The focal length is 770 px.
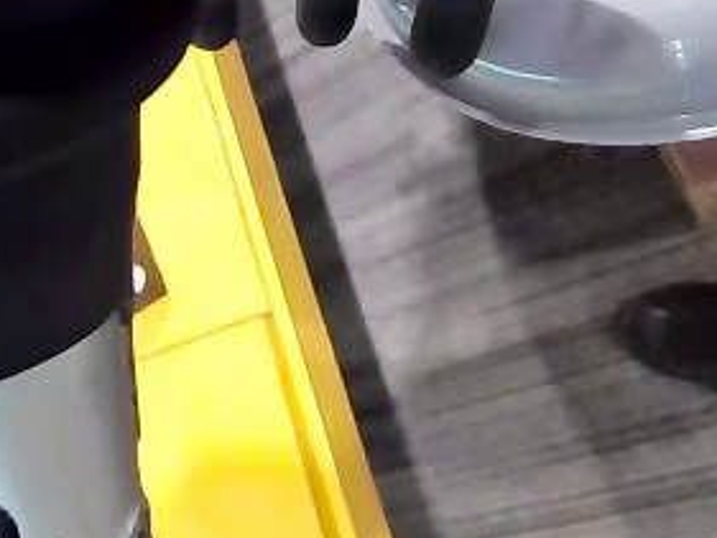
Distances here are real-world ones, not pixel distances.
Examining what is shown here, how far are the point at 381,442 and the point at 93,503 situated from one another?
62.9 centimetres

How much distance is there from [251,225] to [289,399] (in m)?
0.115

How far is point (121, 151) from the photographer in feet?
0.193

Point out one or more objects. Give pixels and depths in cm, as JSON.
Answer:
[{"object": "grey carpet", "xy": [565, 411], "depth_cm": 63.4}]

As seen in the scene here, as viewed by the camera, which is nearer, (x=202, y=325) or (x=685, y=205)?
(x=202, y=325)

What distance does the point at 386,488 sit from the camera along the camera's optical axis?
0.684 m

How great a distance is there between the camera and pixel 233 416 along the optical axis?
48.6 cm

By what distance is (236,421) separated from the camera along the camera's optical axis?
0.485 meters

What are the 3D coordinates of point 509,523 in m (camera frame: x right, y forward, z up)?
(0.110, 0.646, -0.194)

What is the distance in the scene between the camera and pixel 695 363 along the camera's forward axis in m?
0.601

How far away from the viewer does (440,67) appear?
0.496 feet

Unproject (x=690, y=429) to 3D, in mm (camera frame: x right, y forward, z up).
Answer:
(224, 603, -109)

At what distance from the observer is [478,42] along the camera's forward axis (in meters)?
0.146

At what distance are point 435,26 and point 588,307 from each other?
1.677 feet

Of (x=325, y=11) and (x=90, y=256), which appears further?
(x=325, y=11)

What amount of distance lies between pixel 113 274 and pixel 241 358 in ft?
1.404

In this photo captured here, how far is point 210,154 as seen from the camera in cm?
50.7

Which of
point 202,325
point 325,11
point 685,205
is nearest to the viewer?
point 325,11
